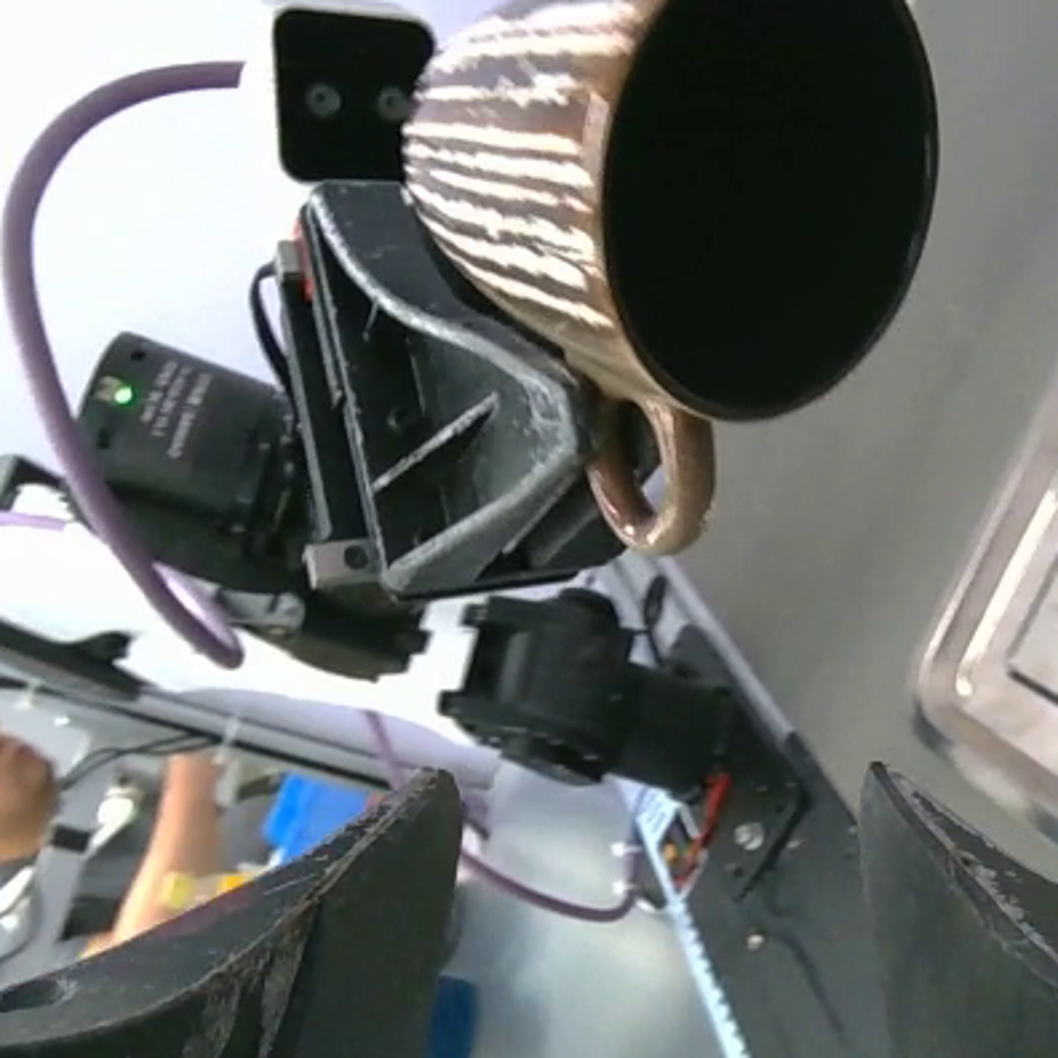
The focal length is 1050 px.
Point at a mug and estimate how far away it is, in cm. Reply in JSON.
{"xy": [682, 185], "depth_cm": 19.1}
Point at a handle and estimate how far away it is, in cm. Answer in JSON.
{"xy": [653, 533], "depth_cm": 18.1}
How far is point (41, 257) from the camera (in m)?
0.644
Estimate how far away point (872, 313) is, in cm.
17.1
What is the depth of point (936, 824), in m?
0.119
